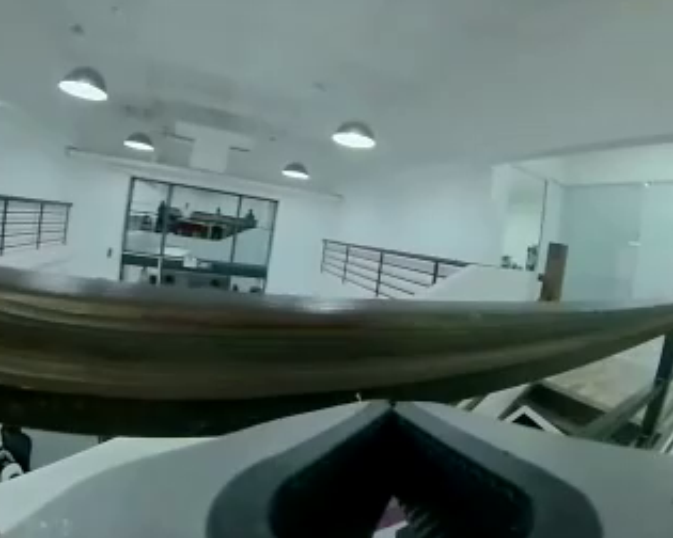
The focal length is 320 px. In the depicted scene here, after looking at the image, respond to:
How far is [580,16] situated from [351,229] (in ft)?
18.082

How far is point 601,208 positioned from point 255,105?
572.4cm

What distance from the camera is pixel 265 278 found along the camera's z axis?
7670 millimetres

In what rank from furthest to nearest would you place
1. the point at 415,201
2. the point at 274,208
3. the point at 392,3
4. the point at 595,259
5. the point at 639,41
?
the point at 274,208, the point at 415,201, the point at 595,259, the point at 392,3, the point at 639,41

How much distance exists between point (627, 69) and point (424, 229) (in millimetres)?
3301

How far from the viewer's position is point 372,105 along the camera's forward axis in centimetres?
465.1

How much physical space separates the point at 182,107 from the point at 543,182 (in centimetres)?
637.2

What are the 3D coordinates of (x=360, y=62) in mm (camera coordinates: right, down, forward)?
(242, -2659, 3704)

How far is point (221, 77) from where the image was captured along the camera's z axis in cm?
441.0

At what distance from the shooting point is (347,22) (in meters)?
3.022

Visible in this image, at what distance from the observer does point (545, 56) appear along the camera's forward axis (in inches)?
92.41

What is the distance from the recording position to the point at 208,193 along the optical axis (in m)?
7.124

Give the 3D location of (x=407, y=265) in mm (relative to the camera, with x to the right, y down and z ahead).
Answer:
(1040, -44, 4701)

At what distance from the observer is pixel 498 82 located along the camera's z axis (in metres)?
2.914

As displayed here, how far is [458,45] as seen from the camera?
3027 mm

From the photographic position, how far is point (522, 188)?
3.969 m

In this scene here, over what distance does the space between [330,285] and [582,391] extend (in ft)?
18.078

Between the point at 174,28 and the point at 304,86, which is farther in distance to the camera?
the point at 304,86

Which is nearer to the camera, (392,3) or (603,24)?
(603,24)

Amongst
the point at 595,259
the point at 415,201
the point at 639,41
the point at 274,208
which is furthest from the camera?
the point at 274,208

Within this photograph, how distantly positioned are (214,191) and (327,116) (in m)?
3.374

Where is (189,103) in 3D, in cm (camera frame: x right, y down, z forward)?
(-274.5, -293.9, 530.2)

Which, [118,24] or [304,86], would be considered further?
[304,86]
